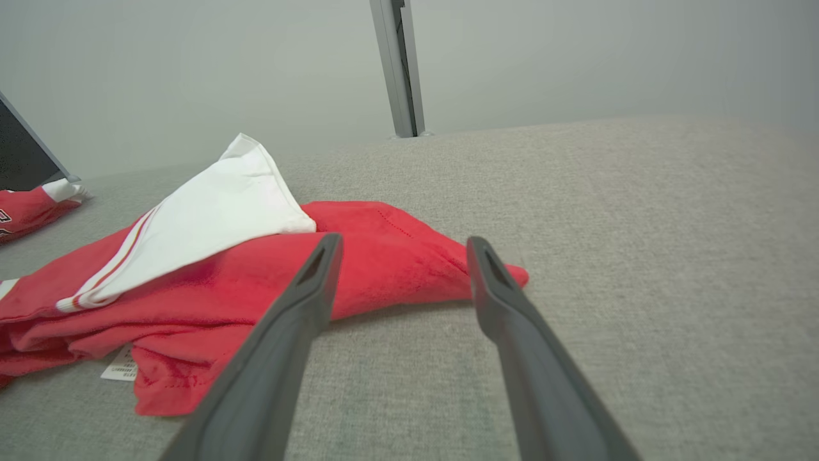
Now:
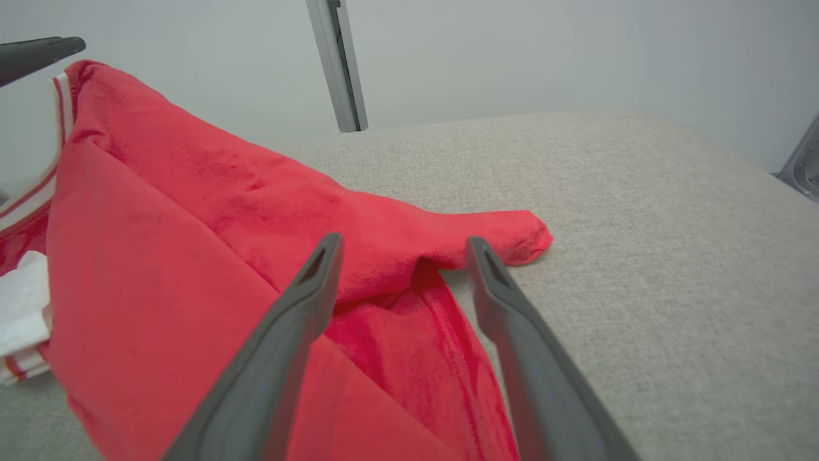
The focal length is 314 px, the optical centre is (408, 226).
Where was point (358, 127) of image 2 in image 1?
[415, 131]
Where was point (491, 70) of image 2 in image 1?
[560, 69]
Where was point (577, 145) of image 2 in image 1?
[687, 157]
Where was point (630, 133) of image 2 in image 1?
[747, 144]
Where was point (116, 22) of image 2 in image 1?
[187, 27]
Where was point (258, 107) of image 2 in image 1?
[316, 110]
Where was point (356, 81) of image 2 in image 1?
[416, 83]
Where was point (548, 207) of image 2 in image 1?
[669, 233]
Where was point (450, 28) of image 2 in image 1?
[518, 26]
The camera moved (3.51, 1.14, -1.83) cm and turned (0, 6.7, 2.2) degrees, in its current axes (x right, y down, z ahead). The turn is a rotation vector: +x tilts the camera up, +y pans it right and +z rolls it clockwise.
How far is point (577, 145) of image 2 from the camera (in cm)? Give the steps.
Match in image 1: (687, 157)
Lens distortion: too large to triangulate
Depth by eye ≈ 28.3 cm
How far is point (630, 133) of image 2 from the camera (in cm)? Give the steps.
Match in image 1: (747, 144)
Lens distortion: too large to triangulate
Depth by eye ≈ 29.6 cm
